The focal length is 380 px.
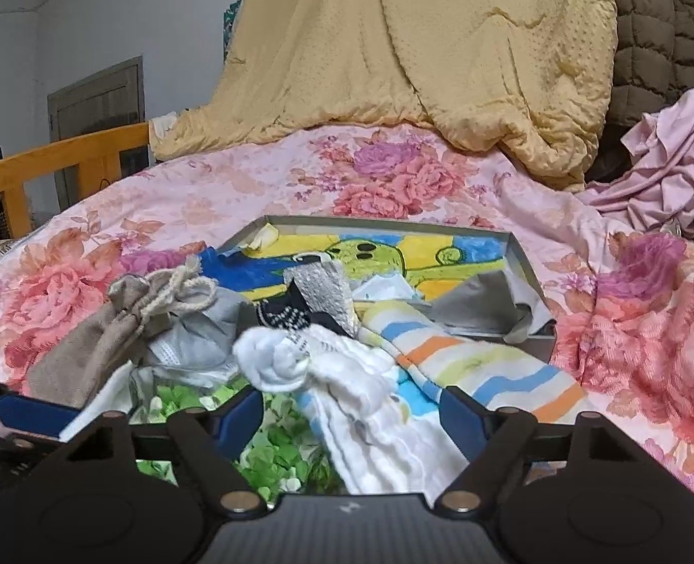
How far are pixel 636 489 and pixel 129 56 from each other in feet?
6.625

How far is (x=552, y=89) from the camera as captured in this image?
658mm

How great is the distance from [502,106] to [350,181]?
35.8 centimetres

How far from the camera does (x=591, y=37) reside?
52.6cm

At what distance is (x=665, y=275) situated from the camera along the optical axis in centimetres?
25.5

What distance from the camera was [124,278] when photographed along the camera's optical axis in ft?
0.719

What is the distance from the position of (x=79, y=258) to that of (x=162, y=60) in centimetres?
142.3

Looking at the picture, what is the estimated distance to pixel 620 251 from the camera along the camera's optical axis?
1.198ft

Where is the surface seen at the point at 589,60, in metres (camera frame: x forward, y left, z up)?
(0.547, -0.488, 0.460)

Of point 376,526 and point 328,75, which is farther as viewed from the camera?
point 328,75

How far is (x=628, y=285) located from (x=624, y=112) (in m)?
0.462

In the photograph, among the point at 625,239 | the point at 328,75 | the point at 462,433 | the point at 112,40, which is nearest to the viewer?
the point at 462,433

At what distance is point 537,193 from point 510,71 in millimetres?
451

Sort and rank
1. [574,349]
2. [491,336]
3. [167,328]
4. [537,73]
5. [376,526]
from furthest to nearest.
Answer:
[537,73] → [574,349] → [491,336] → [167,328] → [376,526]

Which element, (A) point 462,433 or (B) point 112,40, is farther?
(B) point 112,40

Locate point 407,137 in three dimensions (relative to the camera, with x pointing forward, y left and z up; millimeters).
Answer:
(746, -127, 305)

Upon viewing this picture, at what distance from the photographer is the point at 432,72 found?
803 mm

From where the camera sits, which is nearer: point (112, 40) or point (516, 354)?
point (516, 354)

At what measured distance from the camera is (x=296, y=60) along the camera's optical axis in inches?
35.16

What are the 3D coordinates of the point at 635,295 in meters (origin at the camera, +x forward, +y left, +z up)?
(0.298, -0.291, -0.009)

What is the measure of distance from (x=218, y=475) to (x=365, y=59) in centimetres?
101.6

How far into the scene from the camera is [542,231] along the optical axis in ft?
1.608

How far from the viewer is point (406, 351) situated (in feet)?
0.632
